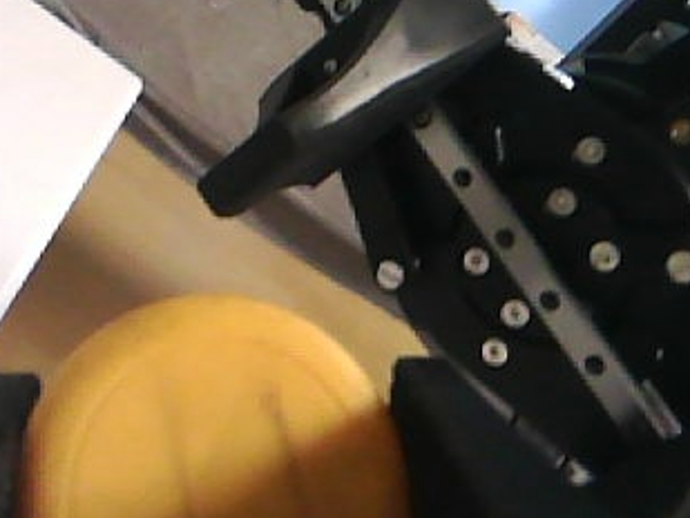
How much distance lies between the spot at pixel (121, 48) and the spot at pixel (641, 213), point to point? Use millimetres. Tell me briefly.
I'd say 804 millimeters.
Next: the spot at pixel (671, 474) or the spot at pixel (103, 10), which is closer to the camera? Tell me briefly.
That's the spot at pixel (671, 474).
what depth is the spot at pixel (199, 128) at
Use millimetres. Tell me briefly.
About 998 millimeters.
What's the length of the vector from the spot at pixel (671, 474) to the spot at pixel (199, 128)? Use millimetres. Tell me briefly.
About 809 millimeters.
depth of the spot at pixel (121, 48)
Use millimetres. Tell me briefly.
It's 978 millimeters away.
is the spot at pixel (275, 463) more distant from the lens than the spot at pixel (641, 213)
no
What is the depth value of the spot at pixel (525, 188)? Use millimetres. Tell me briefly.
Maybe 251 millimeters.
